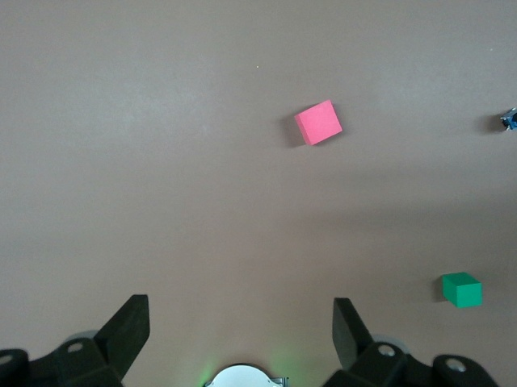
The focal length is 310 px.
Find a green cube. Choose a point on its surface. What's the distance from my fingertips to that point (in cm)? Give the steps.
Where the fingertips would meet: at (241, 315), depth ≈ 16.4 cm
Green cube: at (462, 288), depth ≈ 61.7 cm
Forward = object depth − fingertip depth = 61.7 − 16.4 = 45.3 cm
Right of the fingertips ≈ 41.1 cm
Down from the fingertips ≈ 11.9 cm
Total distance = √(forward² + right² + down²) = √(45.3² + 41.1² + 11.9²) = 62.3 cm
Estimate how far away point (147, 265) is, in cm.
65.5
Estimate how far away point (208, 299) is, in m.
0.671
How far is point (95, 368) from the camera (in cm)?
8.9
